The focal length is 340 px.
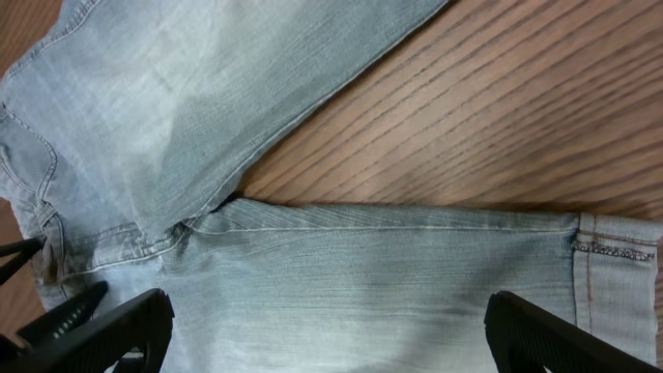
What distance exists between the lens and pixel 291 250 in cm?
26.0

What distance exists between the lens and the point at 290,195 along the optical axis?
0.255 meters

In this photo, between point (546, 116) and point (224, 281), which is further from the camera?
point (224, 281)

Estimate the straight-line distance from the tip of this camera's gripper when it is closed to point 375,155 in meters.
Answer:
0.146

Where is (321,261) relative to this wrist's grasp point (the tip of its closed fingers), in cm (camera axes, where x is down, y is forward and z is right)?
(2.2, 15.7, -0.5)

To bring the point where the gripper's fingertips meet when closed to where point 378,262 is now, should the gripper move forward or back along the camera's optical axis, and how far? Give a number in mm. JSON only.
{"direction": "forward", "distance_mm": 140}

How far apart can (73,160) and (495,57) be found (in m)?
0.393

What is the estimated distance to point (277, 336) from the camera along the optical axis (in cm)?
27.6

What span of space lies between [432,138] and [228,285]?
0.206 m

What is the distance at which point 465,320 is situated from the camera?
0.217 metres

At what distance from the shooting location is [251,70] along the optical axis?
0.255 metres

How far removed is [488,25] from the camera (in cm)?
19.2

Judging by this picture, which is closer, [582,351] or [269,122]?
[582,351]

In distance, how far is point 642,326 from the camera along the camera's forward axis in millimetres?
182

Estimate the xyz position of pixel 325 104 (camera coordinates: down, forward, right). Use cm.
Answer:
(-5.7, 23.5, -0.2)

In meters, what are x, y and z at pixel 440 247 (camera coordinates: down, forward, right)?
(0.040, 0.217, 0.073)

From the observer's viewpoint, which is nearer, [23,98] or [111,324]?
[111,324]

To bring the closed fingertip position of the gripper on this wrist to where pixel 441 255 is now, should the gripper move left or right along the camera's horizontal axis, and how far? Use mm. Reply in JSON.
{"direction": "right", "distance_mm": 74}

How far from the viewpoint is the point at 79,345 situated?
0.203 ft

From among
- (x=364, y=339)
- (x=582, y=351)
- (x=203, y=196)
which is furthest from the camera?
(x=203, y=196)

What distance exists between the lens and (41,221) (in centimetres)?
38.0

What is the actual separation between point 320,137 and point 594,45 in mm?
164

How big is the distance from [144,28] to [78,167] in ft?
0.531

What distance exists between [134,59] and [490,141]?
0.299 meters

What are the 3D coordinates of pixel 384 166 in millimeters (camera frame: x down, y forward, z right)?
(-13, 225, 38)

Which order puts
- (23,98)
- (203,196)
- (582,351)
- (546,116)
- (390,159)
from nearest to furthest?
(582,351)
(546,116)
(390,159)
(203,196)
(23,98)

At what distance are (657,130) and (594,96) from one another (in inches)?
1.29
